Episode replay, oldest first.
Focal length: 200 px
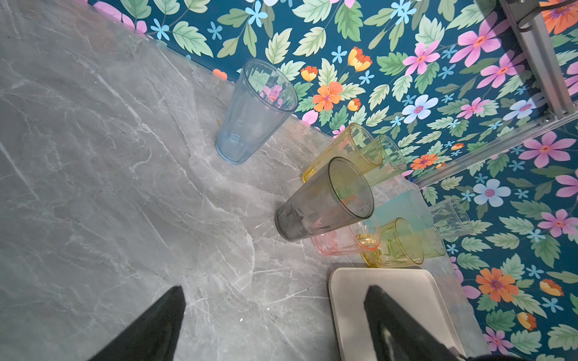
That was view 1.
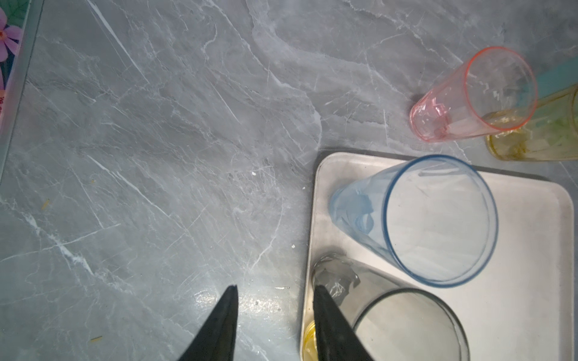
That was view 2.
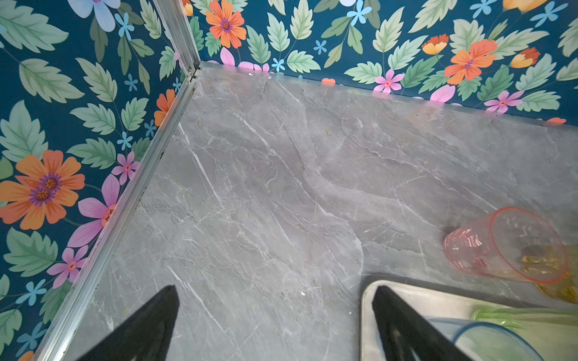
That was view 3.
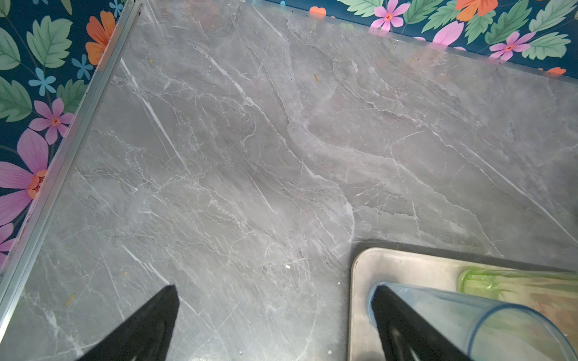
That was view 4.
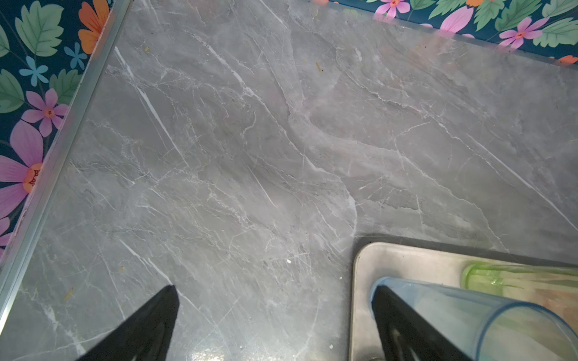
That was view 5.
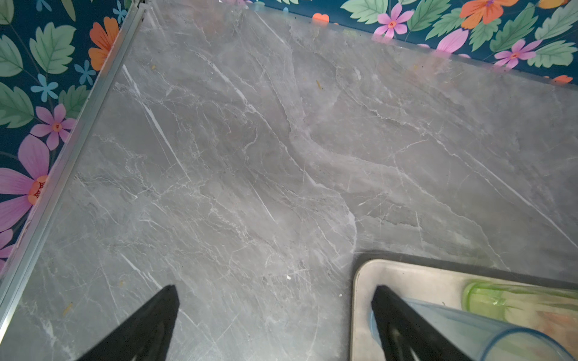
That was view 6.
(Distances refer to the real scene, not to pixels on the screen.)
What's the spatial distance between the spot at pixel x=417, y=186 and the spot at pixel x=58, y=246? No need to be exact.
About 19 in.
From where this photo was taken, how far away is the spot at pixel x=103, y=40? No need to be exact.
Close to 14 in.
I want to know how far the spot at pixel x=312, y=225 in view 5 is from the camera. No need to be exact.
Looks like 11 in.
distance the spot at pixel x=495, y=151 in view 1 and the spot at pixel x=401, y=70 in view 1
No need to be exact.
My estimate is 19 in.
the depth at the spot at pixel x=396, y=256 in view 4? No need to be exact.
I'd estimate 11 in.
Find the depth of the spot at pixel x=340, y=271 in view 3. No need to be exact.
Estimated at 12 in.
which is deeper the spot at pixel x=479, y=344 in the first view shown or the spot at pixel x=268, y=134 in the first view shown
It would be the spot at pixel x=479, y=344 in the first view shown.
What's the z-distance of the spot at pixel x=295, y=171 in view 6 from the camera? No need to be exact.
It's roughly 12 in from the lens.
